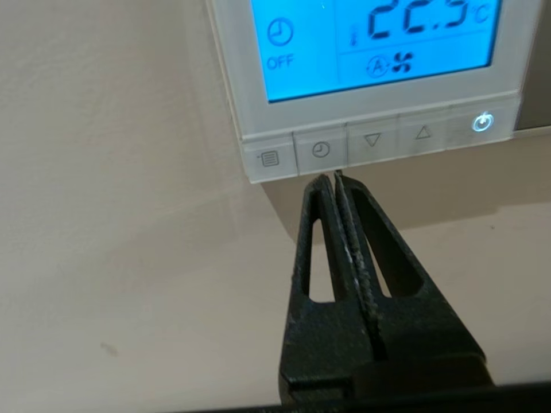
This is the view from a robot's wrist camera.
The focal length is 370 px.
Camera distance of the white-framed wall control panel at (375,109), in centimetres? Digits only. 10.3
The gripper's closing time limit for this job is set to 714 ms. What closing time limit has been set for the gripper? 714 ms
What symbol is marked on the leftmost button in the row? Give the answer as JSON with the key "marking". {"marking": "a small rectangle with horizontal lines, like a menu or list icon"}
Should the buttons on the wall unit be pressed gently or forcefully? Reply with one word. Gently
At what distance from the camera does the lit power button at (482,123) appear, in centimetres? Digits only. 10.7
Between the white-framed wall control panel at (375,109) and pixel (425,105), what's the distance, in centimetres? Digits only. 1.4
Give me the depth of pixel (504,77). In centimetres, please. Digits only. 10.0
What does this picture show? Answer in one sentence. A black two-fingered gripper is held just below a wall-mounted controller with a lit blue screen and a row of buttons.
